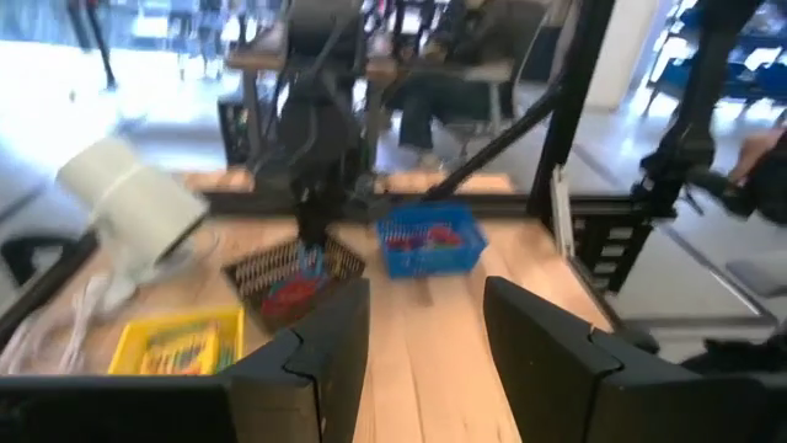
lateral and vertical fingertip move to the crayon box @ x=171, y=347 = 24.1cm to the left / 20.1cm down
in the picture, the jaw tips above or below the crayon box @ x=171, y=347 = above
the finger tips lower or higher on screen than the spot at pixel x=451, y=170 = lower
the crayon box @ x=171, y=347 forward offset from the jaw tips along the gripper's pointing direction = 24.0cm
